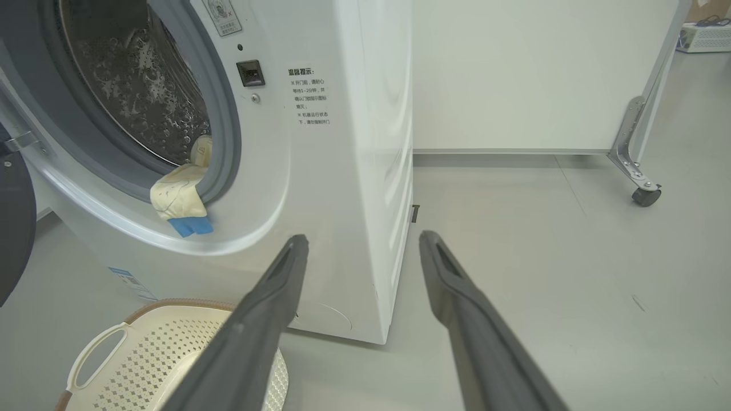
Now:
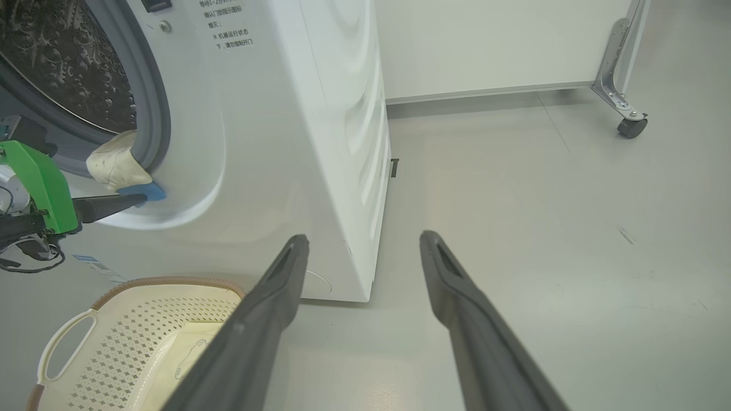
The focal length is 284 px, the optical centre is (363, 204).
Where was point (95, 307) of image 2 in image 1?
[127, 321]
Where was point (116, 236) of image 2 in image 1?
[158, 256]
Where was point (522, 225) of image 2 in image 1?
[536, 284]
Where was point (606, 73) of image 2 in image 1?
[621, 144]
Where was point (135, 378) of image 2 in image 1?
[151, 395]
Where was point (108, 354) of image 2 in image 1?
[131, 368]
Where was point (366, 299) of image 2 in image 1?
[383, 341]
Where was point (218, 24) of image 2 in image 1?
[304, 107]
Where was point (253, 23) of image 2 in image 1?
[332, 108]
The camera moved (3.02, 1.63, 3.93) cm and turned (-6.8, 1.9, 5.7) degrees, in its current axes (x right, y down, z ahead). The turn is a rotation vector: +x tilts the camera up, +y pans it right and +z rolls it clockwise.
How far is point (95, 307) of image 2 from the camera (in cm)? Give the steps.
In image 1: (127, 321)
Lens distortion: too large to triangulate
Estimated depth ≈ 41.6 cm
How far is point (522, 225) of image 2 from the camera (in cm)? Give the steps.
In image 1: (536, 284)
Lens distortion: small
Corrected for the turn = (536, 284) rotated by (6.8, -1.9, -5.7) degrees = (525, 231)
Disparity in y = 231 - 225 = 6 px, too small to triangulate
Estimated depth ≈ 55.4 cm
